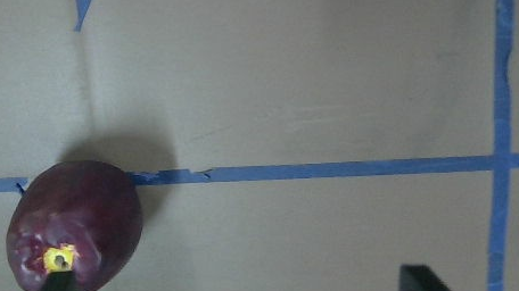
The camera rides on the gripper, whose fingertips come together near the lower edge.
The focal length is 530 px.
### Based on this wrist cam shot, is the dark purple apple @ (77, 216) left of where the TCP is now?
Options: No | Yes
Yes

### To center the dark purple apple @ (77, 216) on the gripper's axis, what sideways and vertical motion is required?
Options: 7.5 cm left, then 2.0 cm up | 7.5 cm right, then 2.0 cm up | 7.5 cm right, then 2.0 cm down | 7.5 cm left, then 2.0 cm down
7.5 cm left, then 2.0 cm down

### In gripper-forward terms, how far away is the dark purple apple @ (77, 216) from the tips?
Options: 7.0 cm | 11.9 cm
11.9 cm

